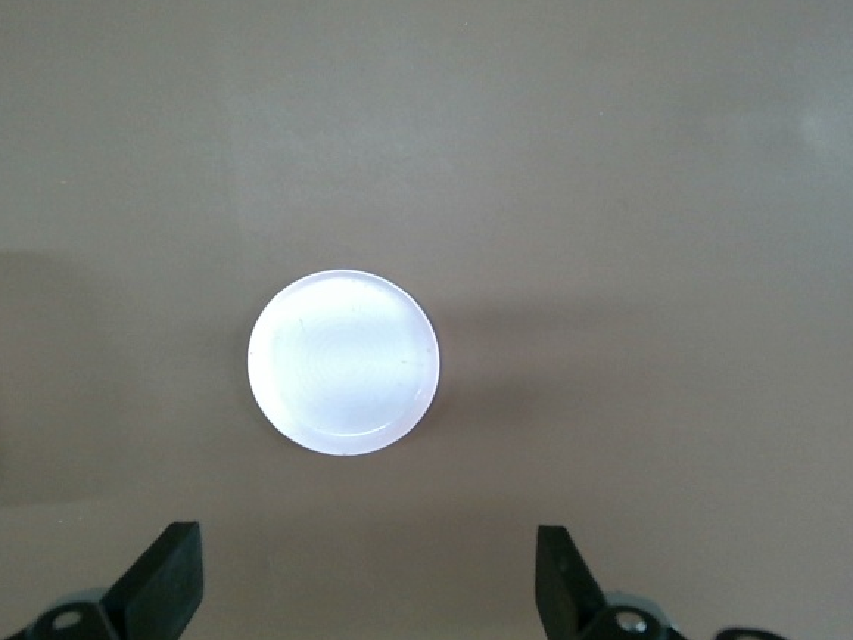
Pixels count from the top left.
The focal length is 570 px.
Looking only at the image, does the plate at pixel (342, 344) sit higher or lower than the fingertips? In the image, the plate at pixel (342, 344) appears higher than the fingertips.
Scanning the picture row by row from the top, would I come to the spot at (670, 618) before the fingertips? No.
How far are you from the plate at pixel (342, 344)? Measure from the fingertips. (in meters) The plate at pixel (342, 344) is 0.408 m away.
